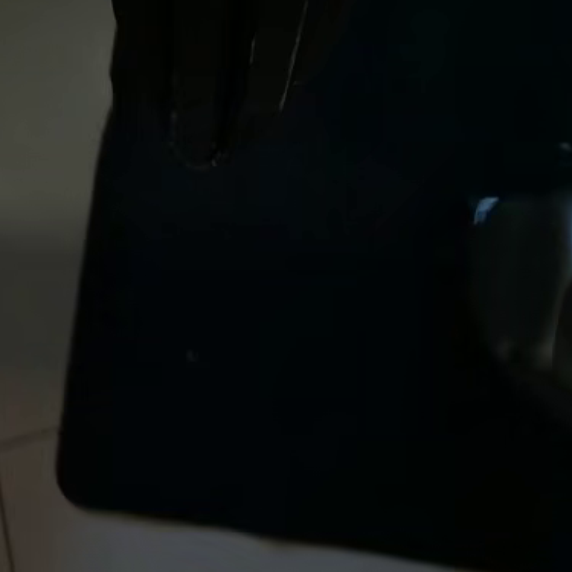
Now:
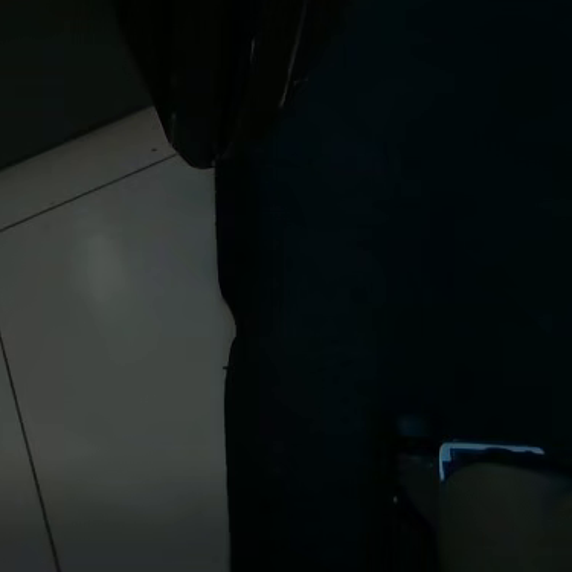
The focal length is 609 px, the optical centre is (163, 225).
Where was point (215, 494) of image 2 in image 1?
[76, 227]
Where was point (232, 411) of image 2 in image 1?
[99, 168]
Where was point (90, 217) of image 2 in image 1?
[17, 4]
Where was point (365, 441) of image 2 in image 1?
[190, 197]
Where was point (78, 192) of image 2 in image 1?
out of view
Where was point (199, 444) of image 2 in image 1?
[70, 191]
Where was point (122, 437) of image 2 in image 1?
[16, 182]
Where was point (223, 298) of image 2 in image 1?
[110, 79]
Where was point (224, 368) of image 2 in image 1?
[100, 135]
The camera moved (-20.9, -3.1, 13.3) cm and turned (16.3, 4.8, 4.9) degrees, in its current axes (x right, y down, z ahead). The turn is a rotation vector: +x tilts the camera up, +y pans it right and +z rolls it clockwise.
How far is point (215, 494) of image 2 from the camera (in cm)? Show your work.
In image 1: (76, 227)
Lens distortion: small
Without the rotation = (76, 227) rotated by (-16.3, -4.8, -4.9) degrees = (26, 417)
Parallax in x = 26 - 215 = -189 px
Pixels from centre = 26 - 163 = -137 px
Depth = (focal length × move right - pixels from centre × move ahead) / parallax = (609 × (-20.9) - (-137) × 13.3) / (-189) = (-12728.1 - (-1822.1)) / (-189) = -10906 / (-189) = 57.7 cm
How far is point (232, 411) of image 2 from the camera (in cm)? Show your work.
In image 1: (99, 168)
Lens distortion: small
Without the rotation = (99, 168) rotated by (-16.3, -4.8, -4.9) degrees = (48, 351)
Parallax in x = 48 - 232 = -184 px
Pixels from centre = 48 - 163 = -115 px
Depth = (focal length × move right - pixels from centre × move ahead) / parallax = (609 × (-20.9) - (-115) × 13.3) / (-184) = (-12728.1 - (-1529.5)) / (-184) = -11198.6 / (-184) = 60.9 cm
